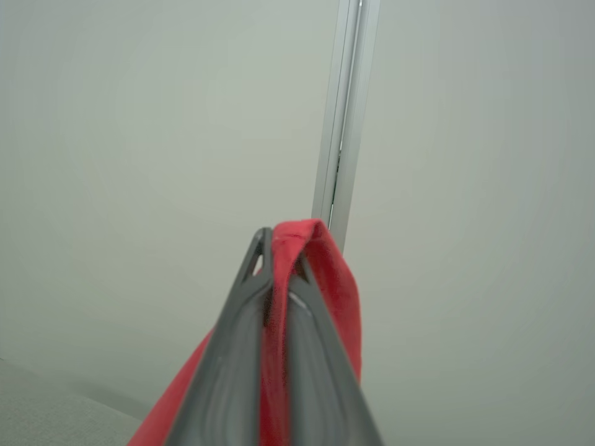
Prompt: I need the actual distance from pixel 45,165 to pixel 406,96, not the on-screen one. Give it in mm. A rough figure will do. Say it as you would aloud.
Response: Eight hundred eighty-nine millimetres

Prompt: How much extra distance from the camera does pixel 45,165 have compared with pixel 406,96, in mm? A rough figure will do. Say it as you would aloud.
Response: Two hundred twenty-four millimetres

Prompt: Which of these two is further from the camera: pixel 284,174, pixel 46,375?
Response: Pixel 46,375

Prompt: Please report the distance between the lens and pixel 444,91. Give it in mm. A rough figure will do. Say it as you would aloud.
Response: Five hundred fifteen millimetres

